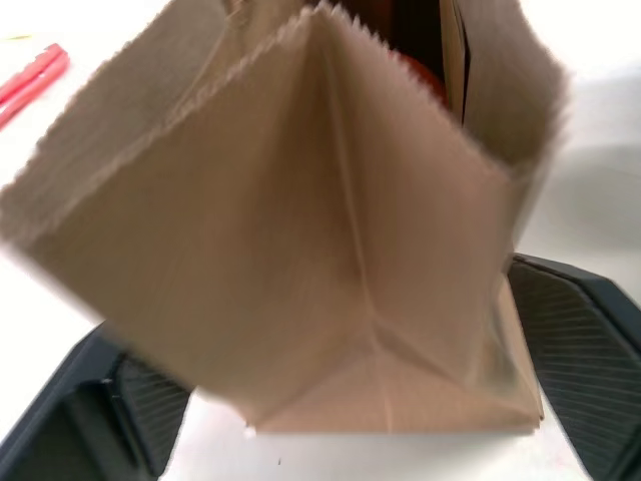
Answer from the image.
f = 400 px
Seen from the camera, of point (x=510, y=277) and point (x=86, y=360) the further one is point (x=510, y=277).
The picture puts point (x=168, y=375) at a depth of 7.5 centimetres.
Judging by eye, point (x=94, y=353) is 6.3 centimetres from the camera.
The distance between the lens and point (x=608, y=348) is 6.2 centimetres.
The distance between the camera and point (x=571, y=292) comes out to 7.0 centimetres.
